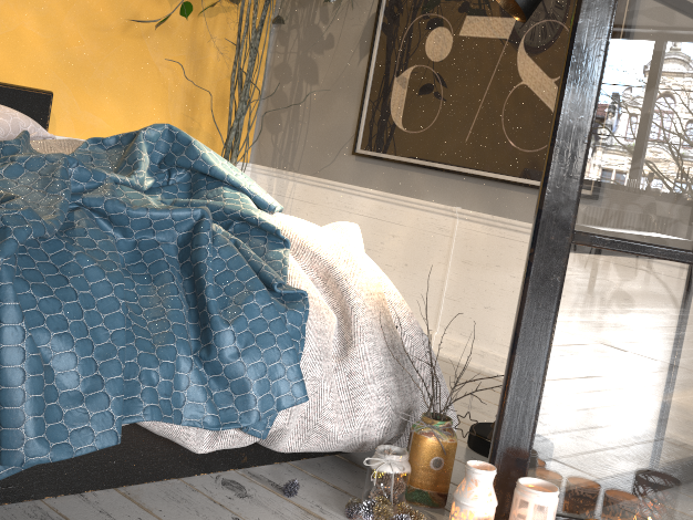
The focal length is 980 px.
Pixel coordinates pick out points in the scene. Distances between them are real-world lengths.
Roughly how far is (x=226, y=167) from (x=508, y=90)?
159 cm

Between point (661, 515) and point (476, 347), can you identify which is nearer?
point (661, 515)

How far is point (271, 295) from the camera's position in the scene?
6.96 ft

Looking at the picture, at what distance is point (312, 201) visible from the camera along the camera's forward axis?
14.8 ft

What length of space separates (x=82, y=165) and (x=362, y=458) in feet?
3.28

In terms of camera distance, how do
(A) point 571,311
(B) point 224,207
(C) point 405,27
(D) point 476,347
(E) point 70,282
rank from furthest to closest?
1. (C) point 405,27
2. (D) point 476,347
3. (B) point 224,207
4. (A) point 571,311
5. (E) point 70,282

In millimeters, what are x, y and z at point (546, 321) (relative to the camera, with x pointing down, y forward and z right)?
(127, 2026, 414)

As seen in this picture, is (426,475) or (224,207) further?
(224,207)

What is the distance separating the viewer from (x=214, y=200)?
2439mm

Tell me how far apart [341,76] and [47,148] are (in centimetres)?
198

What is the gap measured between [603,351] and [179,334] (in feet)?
2.86

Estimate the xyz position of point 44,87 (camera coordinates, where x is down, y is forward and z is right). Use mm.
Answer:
(-705, 4018, -1233)

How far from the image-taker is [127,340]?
1860mm

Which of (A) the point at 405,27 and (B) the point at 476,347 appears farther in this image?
(A) the point at 405,27

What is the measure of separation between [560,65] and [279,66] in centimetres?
162

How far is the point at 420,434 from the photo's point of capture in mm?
2190

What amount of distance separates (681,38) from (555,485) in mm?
945

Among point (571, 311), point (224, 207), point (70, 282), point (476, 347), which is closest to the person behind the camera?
point (70, 282)

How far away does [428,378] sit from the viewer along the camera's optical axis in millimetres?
2526

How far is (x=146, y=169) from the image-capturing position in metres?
2.46

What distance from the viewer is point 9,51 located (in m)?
3.88

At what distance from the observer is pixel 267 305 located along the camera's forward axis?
2.06 m

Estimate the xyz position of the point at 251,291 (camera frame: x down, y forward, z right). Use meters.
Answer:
(0.07, 2.06, -0.20)
